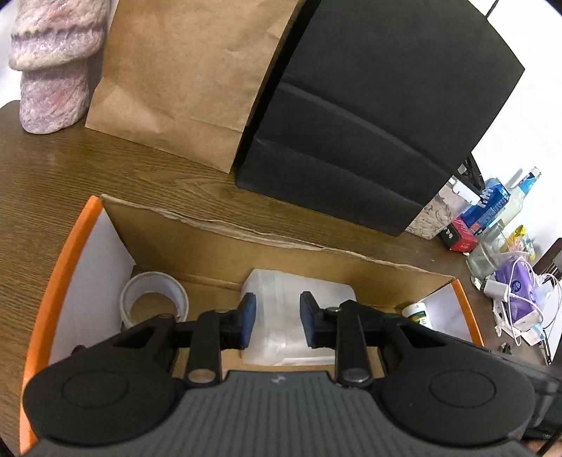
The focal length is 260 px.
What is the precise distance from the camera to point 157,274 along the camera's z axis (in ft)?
0.520

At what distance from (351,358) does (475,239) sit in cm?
53.7

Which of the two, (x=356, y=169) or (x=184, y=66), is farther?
(x=356, y=169)

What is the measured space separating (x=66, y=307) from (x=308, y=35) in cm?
25.7

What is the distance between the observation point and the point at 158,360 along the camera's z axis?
6.7 centimetres

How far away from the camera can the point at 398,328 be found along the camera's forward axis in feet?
0.275

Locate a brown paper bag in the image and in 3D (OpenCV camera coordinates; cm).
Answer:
[190,70], at (-9.3, -16.9, 22.2)

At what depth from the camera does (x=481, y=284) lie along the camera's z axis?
1.341ft

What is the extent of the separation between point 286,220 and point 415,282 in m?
0.154

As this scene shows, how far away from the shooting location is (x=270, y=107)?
0.232m

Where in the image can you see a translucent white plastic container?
[299,285]

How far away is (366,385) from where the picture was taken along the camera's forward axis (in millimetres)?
55

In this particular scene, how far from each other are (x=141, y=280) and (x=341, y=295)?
0.146 metres

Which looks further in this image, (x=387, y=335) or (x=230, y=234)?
(x=230, y=234)

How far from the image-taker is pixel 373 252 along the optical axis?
0.326 m

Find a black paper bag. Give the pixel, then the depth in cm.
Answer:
[369, 105], 23.0 cm

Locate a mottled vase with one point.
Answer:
(53,70)

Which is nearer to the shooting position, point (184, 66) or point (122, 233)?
point (122, 233)

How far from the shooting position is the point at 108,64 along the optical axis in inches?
8.38

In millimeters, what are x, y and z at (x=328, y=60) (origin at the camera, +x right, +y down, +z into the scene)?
(44, -157, 197)

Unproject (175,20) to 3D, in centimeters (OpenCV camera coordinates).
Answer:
(-10.7, -21.9, 18.6)
